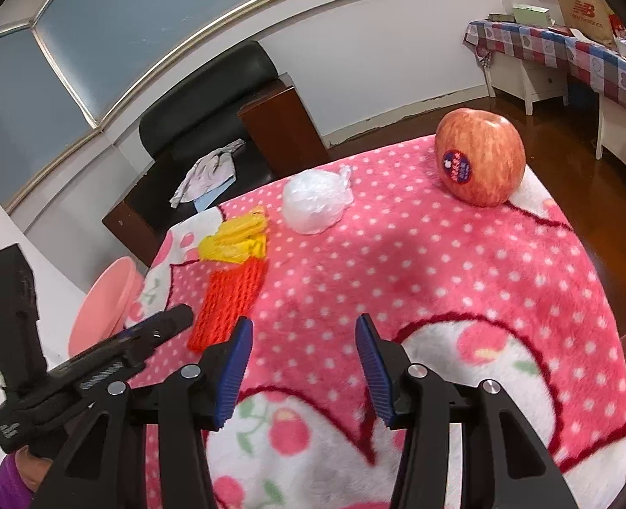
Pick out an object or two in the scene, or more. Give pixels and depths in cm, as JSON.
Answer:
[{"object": "red apple", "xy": [478, 160], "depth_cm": 15.0}, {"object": "white bag", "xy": [314, 203], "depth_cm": 21.8}]

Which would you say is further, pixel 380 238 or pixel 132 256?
pixel 132 256

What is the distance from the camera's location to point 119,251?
47.43 inches

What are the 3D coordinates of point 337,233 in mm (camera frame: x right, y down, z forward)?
(23, -19, 239)

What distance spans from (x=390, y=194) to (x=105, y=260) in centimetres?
148.1

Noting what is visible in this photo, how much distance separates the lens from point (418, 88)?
124.4cm

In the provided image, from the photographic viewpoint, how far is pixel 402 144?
267 mm

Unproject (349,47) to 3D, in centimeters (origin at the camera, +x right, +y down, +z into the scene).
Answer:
(20.6, -110.3, 106.9)

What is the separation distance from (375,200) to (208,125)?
1179mm

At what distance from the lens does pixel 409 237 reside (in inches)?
7.89

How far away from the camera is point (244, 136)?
1.11 meters

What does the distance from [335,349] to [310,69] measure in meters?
1.45

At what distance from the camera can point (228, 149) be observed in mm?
1054

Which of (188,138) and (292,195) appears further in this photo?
(188,138)

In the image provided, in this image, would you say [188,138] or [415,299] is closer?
[415,299]

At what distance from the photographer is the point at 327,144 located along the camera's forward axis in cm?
147.9

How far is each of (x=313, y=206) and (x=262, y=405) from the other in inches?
6.35

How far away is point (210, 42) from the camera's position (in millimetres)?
942
